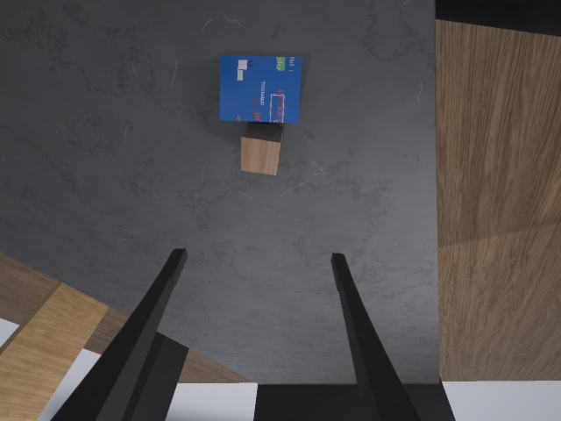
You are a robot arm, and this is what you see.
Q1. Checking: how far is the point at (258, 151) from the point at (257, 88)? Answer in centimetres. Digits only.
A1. 6.3

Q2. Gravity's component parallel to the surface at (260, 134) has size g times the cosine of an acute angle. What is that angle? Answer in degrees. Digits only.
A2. 0

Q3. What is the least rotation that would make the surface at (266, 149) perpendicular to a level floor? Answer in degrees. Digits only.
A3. 90

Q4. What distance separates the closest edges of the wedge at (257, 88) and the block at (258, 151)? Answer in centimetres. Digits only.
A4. 1.4

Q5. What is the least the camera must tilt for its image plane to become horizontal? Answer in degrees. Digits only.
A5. 43

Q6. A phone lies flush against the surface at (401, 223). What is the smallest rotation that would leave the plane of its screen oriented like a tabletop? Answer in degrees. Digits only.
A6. 0

